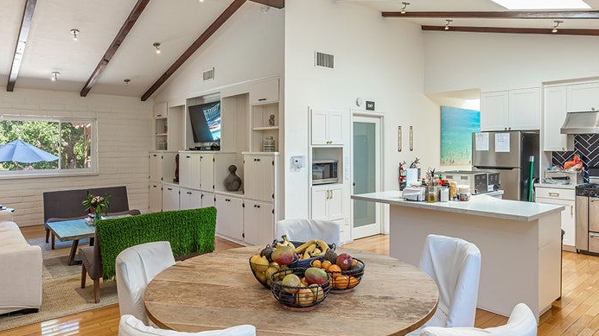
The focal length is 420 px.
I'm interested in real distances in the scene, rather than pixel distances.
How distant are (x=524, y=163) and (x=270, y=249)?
524cm

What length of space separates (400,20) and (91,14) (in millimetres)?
4617

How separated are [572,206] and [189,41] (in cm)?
608

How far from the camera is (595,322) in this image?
3.33 meters

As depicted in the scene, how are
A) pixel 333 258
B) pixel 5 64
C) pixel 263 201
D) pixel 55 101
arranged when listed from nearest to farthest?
1. pixel 333 258
2. pixel 263 201
3. pixel 5 64
4. pixel 55 101

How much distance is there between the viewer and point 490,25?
6060mm

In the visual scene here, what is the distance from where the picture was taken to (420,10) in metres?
5.92

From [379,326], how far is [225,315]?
0.57 metres

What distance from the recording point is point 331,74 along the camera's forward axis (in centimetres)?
585

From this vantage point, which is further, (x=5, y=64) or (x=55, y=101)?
(x=55, y=101)

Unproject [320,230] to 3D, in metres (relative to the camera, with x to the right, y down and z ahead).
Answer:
(0.15, 0.44, 2.97)

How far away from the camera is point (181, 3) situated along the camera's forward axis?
5.63 meters

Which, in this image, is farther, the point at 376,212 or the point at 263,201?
the point at 376,212

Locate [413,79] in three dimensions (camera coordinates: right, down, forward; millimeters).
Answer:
(1945, -1517, 7142)

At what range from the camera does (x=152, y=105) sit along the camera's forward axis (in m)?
9.01

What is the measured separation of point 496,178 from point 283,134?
2.98 m

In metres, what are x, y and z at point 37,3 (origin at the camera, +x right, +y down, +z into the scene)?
(-3.25, -2.05, 5.16)

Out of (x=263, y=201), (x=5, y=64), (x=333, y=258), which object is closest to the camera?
(x=333, y=258)

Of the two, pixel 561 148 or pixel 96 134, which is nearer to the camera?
pixel 561 148

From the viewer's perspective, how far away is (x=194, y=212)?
438 cm

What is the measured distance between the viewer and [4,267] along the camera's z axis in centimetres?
340

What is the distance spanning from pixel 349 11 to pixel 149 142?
17.2 feet

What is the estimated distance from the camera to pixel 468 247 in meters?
2.18
